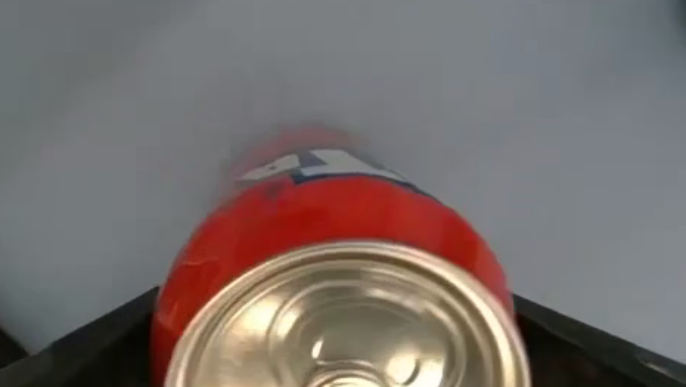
From the lens, the dented red Fanta can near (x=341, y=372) is about 7.5 cm away.
